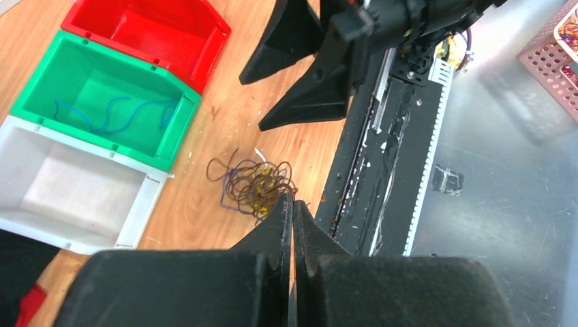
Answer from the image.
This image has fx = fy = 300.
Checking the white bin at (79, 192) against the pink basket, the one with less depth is the white bin.
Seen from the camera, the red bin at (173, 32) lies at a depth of 46.8 cm.
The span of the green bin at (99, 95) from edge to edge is 12.0 cm.
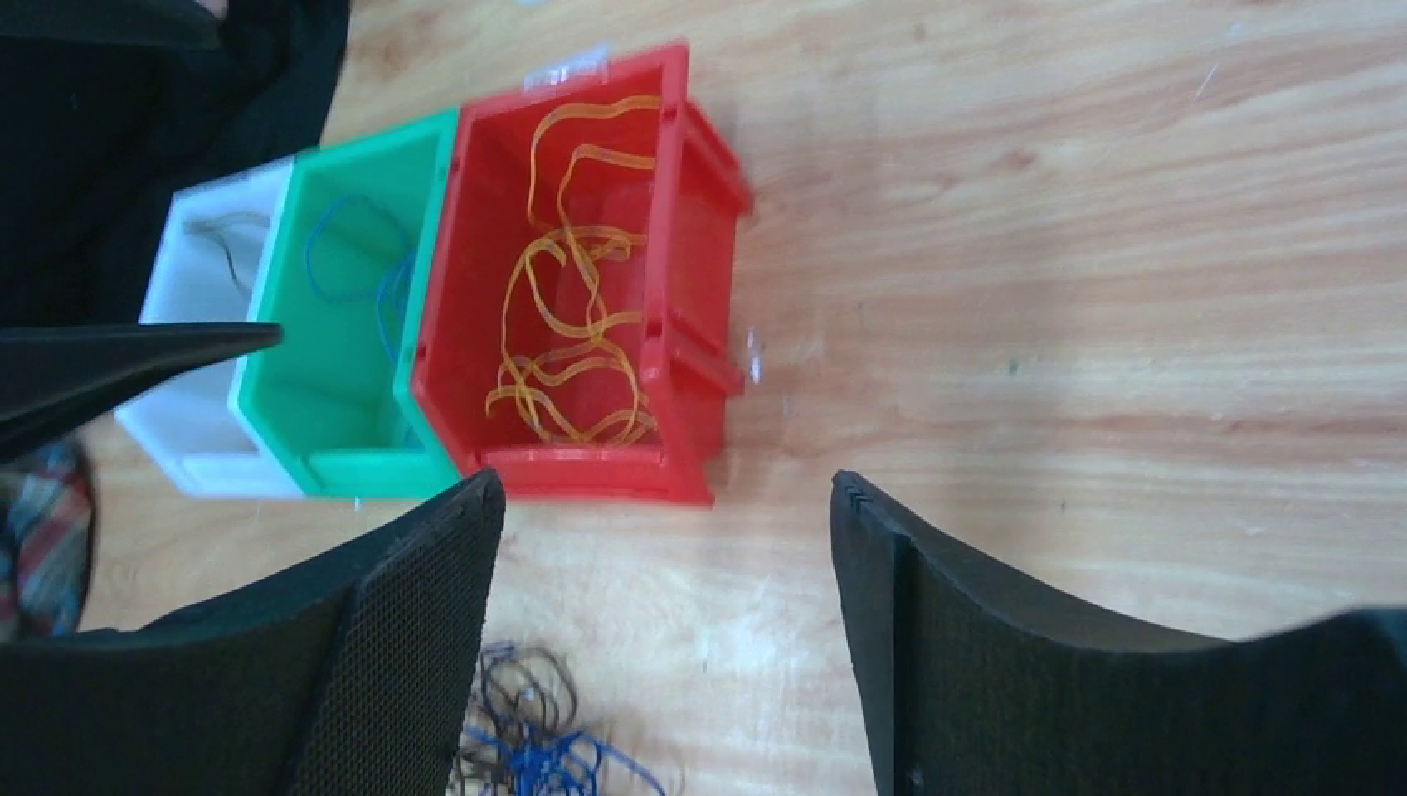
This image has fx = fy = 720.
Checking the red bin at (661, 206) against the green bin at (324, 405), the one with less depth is the red bin.
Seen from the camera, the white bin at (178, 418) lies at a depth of 42.8 cm.
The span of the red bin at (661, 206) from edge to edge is 13.1 cm.
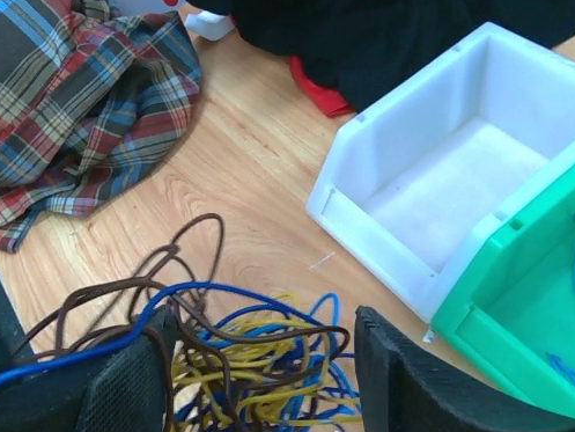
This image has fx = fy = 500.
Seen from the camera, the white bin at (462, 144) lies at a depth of 39.7 cm.
